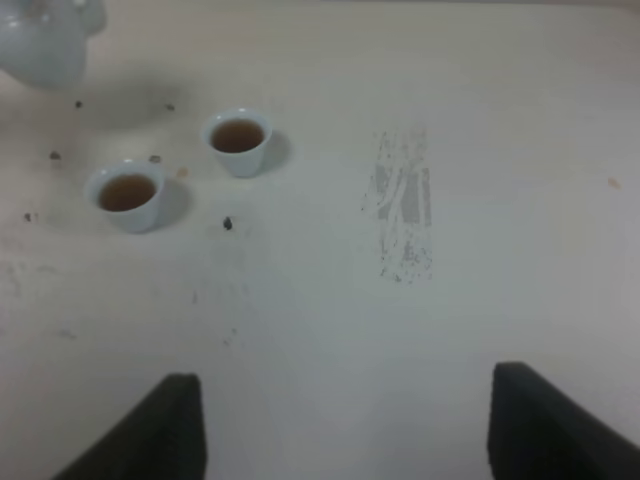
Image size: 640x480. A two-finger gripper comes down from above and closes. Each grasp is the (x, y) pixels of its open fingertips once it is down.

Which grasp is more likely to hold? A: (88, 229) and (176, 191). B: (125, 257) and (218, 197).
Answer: A

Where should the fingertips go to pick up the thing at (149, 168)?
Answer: [[80, 225], [183, 194]]

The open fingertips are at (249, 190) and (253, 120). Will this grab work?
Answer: Yes

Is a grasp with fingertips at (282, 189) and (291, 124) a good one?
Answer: No

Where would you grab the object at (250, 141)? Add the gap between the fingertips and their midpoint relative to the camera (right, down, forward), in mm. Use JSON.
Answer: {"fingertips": [[191, 170], [282, 132]], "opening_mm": 87, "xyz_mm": [-71, -76, 514]}

